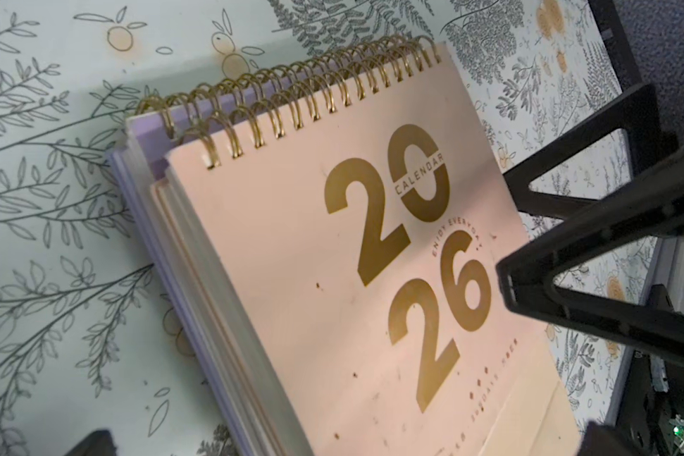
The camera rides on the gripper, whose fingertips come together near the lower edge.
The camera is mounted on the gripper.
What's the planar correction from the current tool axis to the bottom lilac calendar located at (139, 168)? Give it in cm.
left by 5.5 cm; up by 3.3 cm
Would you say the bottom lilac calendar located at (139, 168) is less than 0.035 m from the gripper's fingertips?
no
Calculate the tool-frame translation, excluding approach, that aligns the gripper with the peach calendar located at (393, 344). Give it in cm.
right by 1.5 cm; down by 2.6 cm
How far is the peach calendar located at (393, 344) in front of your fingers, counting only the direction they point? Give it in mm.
about 51 mm
